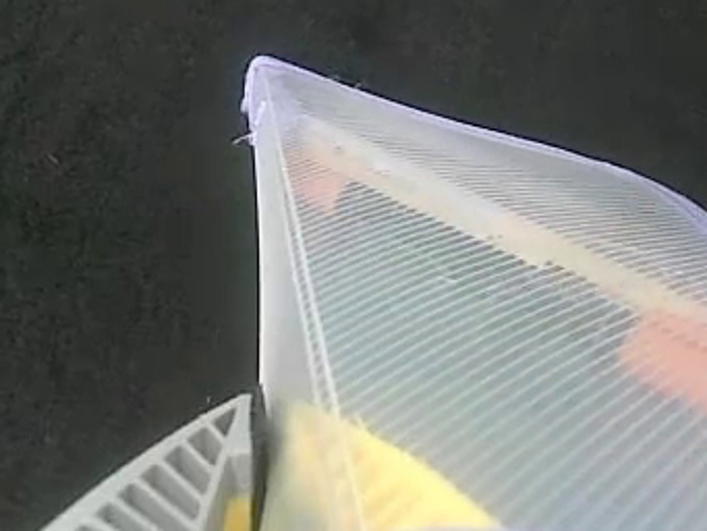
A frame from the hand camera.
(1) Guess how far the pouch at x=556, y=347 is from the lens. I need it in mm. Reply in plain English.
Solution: The pouch at x=556, y=347 appears at a camera distance of 216 millimetres.
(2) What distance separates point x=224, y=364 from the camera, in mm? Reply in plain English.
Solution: From the lens, point x=224, y=364 is about 265 millimetres away.
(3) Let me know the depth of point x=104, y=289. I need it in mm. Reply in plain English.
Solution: The camera sees point x=104, y=289 at a depth of 260 millimetres.
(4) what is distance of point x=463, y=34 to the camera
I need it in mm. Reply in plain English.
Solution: The camera is separated from point x=463, y=34 by 273 millimetres.
